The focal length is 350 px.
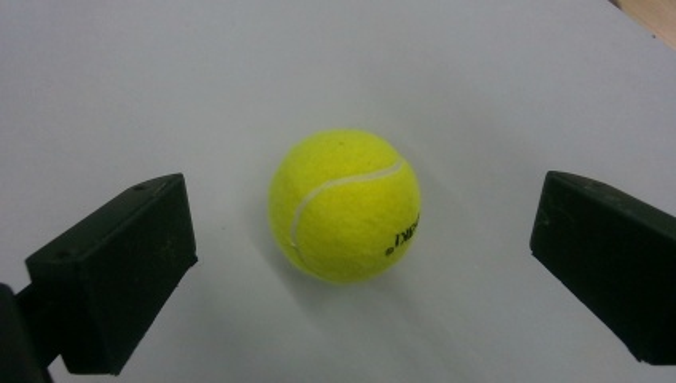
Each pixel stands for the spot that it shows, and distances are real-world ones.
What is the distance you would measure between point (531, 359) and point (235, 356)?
143mm

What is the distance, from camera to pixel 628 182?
20.1 centimetres

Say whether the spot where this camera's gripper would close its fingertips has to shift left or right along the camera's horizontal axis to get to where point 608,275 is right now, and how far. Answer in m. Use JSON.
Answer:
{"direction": "right", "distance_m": 0.047}

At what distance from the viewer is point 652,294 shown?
2.50 inches

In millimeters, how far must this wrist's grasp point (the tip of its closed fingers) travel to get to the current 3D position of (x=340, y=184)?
19

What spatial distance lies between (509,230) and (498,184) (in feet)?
0.088

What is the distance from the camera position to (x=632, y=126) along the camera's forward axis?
21.4 cm

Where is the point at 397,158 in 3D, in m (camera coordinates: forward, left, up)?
(0.137, -0.024, 0.013)

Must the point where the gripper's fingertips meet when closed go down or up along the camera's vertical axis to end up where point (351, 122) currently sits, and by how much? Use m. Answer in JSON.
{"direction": "up", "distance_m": 0.050}

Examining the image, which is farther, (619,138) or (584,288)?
(619,138)

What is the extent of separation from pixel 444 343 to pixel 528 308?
4.8cm

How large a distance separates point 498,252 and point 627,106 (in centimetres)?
13.6

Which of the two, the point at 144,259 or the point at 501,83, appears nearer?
the point at 144,259

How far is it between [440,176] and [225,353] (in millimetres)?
145

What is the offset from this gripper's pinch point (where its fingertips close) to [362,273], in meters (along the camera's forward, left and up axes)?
(0.022, -0.001, -0.023)

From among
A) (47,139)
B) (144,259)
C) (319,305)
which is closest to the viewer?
(144,259)

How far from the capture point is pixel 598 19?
240mm

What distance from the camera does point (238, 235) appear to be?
0.180 meters

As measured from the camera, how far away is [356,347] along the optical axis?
0.545 feet

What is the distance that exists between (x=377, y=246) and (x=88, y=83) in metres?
0.199

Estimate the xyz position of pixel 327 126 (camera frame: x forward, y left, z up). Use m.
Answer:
(0.203, 0.005, 0.038)

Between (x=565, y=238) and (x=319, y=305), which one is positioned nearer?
(x=565, y=238)

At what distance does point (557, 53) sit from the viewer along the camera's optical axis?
0.752ft

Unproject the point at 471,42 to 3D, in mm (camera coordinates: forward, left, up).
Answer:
(228, -89, 100)

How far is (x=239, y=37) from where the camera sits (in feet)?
0.723

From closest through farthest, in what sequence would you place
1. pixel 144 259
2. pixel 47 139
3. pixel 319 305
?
pixel 144 259
pixel 319 305
pixel 47 139

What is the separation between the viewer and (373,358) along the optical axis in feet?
0.541
